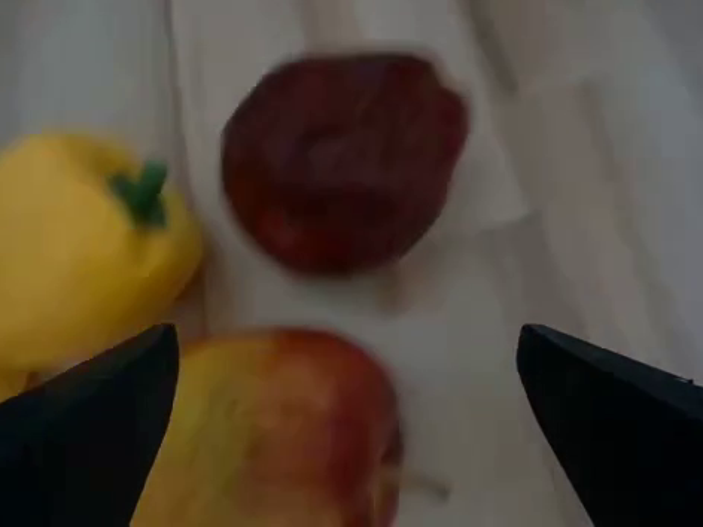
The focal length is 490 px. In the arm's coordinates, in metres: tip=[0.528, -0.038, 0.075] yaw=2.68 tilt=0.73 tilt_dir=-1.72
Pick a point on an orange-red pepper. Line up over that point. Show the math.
Orange-red pepper: at (276, 429)
Where the gripper would land: (371, 358)
Offset right in the picture ≈ -0.020 m
Offset up in the picture ≈ -0.019 m
Picture right, in the arm's axes = (cos(yaw), sin(yaw)) = (cos(2.68), sin(2.68)) = (-0.895, 0.445)
Picture up, in the arm's axes = (-sin(yaw), cos(yaw)) = (-0.445, -0.895)
Move = offset right · picture right + offset up · picture up = -0.020 · (-0.895, 0.445) + (-0.019) · (-0.445, -0.895) = (0.026, 0.008) m
New position = tip + move = (0.528, -0.038) + (0.026, 0.008) = (0.554, -0.030) m
Length of the move = √(0.026² + 0.008²) = 0.027 m
Lined up to begin with (within 0.02 m)? 0.027 ≥ 0.02, so no
